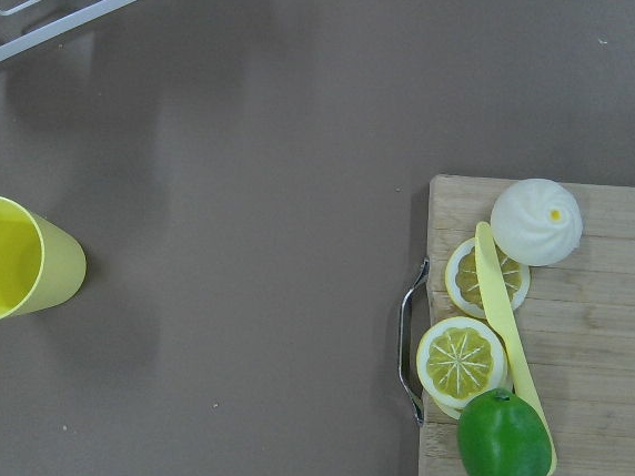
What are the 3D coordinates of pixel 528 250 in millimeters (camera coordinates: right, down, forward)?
(138, 8, 340)

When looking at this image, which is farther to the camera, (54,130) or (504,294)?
(54,130)

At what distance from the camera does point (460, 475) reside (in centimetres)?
34.5

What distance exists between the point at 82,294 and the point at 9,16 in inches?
9.17

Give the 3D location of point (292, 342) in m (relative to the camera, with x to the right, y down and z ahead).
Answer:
(-0.018, 0.075, 0.371)

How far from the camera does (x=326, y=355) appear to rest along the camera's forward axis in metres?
0.370

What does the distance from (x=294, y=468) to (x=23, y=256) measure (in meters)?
0.248

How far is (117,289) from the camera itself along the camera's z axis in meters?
0.375

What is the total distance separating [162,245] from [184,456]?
0.494 ft

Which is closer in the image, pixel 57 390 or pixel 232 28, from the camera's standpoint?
pixel 57 390

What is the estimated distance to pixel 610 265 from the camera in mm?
368

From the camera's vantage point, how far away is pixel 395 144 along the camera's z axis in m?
0.394

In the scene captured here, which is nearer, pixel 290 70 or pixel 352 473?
pixel 352 473

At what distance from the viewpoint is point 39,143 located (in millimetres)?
391

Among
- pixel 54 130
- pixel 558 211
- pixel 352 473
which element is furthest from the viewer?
pixel 54 130

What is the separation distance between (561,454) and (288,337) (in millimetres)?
200

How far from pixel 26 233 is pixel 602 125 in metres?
0.436

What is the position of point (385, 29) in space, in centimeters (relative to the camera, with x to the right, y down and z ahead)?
(5.3, -16.4, 40.7)

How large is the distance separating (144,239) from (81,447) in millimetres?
153

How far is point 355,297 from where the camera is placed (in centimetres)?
37.6

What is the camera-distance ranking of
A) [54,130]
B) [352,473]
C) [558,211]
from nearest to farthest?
[558,211] < [352,473] < [54,130]

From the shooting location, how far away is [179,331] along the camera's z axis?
1.218 ft

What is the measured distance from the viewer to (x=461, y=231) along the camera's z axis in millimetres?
369
